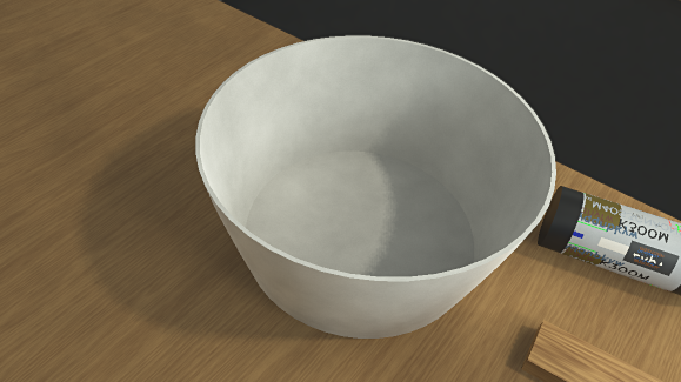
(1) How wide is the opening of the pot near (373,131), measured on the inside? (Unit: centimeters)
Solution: Approximately 21.5 centimetres
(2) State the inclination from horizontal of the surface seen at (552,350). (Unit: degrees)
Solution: Approximately 0°
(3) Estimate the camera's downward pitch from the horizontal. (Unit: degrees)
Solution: Approximately 48°
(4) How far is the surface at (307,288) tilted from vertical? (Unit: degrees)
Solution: Approximately 11°
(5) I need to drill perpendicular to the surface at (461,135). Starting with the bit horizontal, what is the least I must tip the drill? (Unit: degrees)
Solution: Approximately 13°
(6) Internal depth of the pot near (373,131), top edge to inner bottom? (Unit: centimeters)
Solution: Approximately 9.9 centimetres
